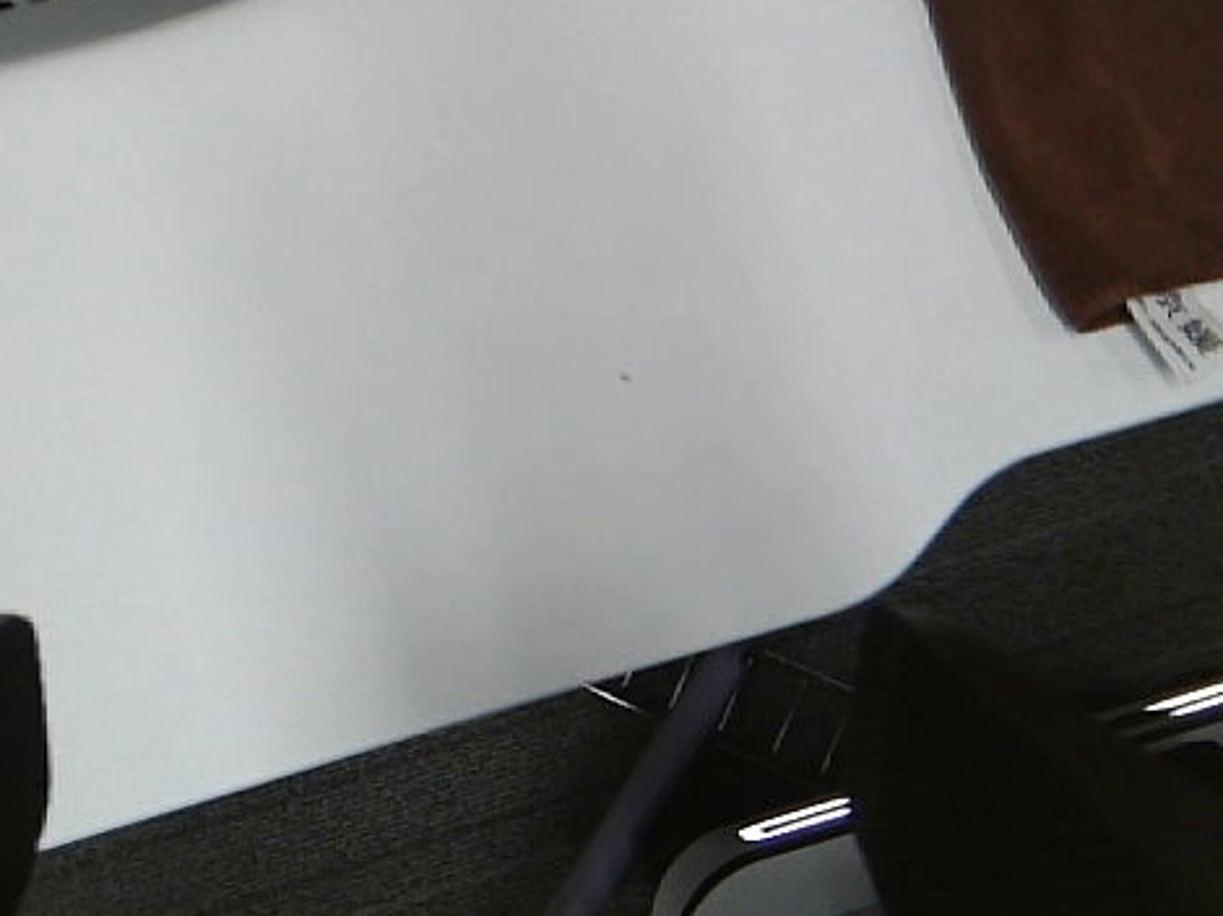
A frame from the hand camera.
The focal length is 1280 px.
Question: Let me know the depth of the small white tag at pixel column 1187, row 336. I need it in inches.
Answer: 13.7 in

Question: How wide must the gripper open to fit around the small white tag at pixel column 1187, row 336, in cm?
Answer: 1.9 cm

